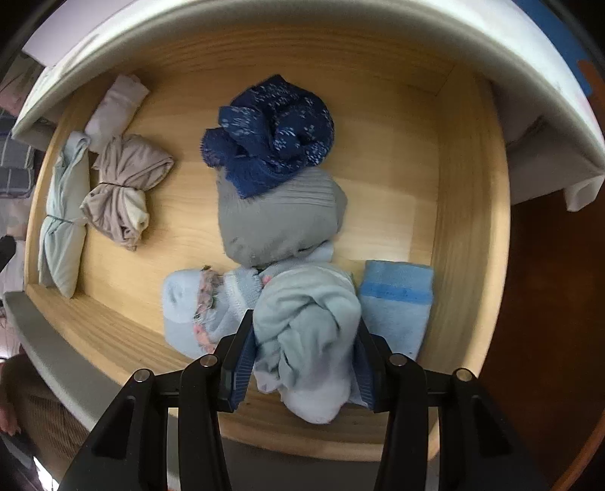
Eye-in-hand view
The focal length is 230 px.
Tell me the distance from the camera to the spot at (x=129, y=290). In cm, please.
17 cm.
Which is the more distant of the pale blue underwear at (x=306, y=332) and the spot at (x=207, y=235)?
The spot at (x=207, y=235).
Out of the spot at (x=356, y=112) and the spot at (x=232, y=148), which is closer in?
The spot at (x=232, y=148).
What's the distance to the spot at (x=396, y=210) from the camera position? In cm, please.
15 cm.
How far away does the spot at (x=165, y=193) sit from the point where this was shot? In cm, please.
16 cm.
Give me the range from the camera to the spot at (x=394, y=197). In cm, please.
15 cm.
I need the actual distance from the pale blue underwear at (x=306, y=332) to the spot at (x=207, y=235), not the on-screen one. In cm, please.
11 cm.
